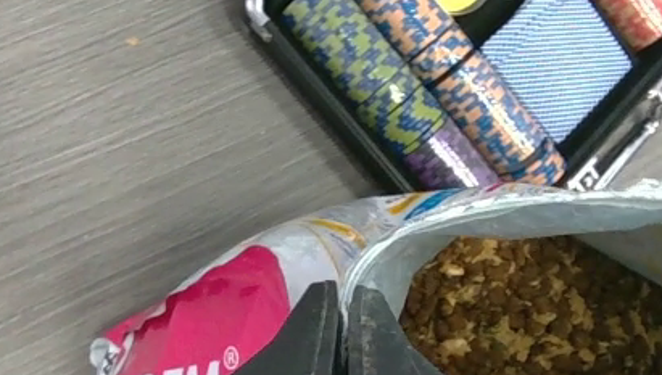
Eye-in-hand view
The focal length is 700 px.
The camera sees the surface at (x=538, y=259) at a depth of 29 cm.
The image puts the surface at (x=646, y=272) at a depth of 29 cm.
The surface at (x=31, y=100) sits 37 cm from the camera.
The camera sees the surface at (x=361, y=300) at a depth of 13 cm.
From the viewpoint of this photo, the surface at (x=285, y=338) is 11 cm away.
